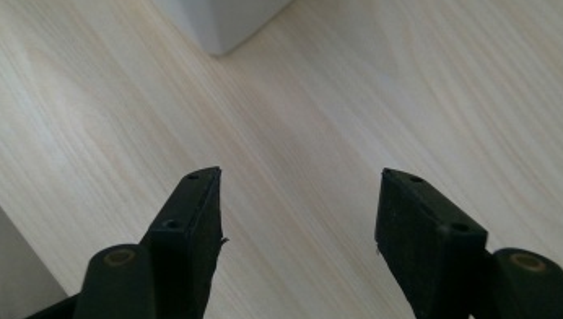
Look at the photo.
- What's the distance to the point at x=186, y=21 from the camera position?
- roughly 19.8 centimetres
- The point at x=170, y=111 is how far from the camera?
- roughly 20.9 centimetres
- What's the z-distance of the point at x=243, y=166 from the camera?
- roughly 21.2 centimetres
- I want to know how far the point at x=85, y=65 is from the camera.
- roughly 20.5 centimetres
